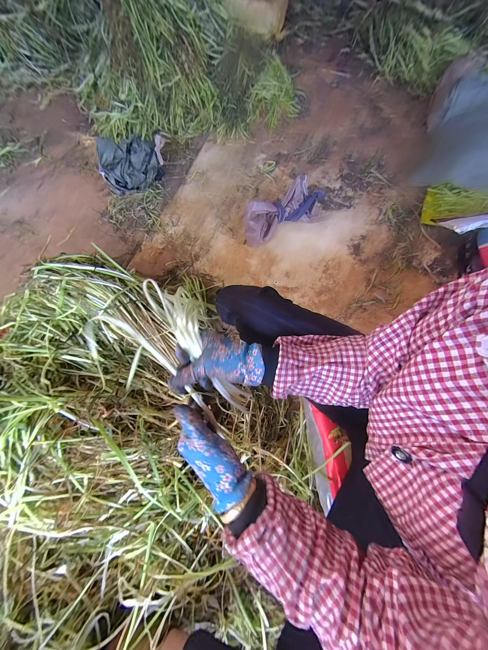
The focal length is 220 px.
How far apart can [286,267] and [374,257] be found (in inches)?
13.75

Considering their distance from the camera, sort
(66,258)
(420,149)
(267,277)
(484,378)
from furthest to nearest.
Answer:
1. (420,149)
2. (267,277)
3. (66,258)
4. (484,378)

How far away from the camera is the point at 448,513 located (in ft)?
0.674

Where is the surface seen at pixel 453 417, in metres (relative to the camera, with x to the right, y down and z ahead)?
(0.191, 0.084, 0.198)

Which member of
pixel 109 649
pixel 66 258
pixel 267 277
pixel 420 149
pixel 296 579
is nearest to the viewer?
pixel 296 579

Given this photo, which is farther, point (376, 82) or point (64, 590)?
point (376, 82)

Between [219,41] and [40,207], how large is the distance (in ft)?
3.895

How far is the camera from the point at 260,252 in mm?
840

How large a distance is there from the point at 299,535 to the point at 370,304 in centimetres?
72.9

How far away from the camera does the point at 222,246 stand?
2.824 ft

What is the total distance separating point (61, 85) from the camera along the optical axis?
1147mm

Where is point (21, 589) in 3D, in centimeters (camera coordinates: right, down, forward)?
(-44.4, 53.0, 43.4)

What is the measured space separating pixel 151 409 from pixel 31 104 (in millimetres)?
1686

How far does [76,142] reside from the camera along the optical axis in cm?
102.0

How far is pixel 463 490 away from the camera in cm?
19.3

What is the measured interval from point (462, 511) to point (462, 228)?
839 millimetres

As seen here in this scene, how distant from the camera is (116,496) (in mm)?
454

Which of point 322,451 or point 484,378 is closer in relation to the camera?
point 484,378

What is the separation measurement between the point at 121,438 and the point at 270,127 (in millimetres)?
1443

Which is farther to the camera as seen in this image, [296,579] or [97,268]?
[97,268]

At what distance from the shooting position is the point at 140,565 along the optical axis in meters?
0.461

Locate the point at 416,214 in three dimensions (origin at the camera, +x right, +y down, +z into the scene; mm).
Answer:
(710, -453, 891)

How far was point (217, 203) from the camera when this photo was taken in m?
0.927
